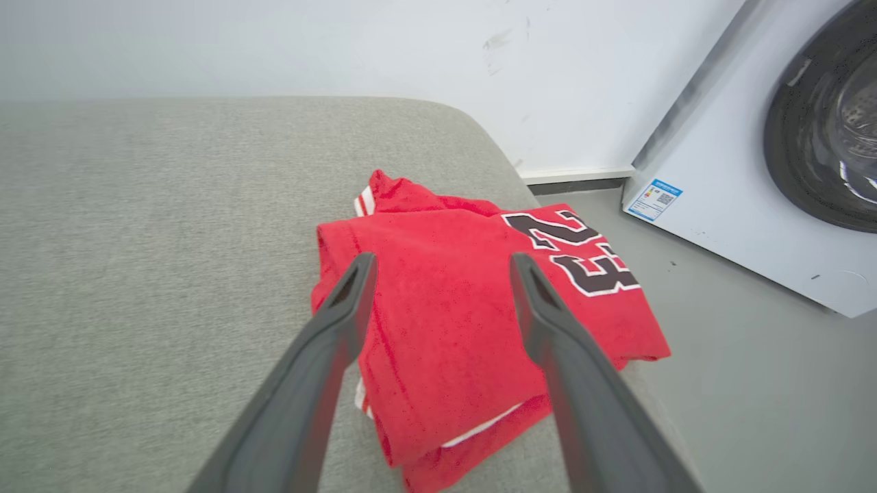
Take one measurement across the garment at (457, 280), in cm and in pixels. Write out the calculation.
Physical span: about 18.8 cm
Edges: (396, 178), (541, 419)
Span in pixels = sqrt((541 - 396)^2 + (419 - 178)^2) = 281 px
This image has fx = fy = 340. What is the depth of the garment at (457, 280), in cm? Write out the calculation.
Depth = focal length * physical span / span in pixels = 340 * 18.8 / 281 = 22.7 cm
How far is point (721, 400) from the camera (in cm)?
62.3
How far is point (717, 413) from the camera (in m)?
0.602
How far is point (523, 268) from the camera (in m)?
0.097
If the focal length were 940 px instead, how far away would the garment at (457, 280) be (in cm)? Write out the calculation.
Depth = focal length * physical span / span in pixels = 940 * 18.8 / 281 = 62.9 cm
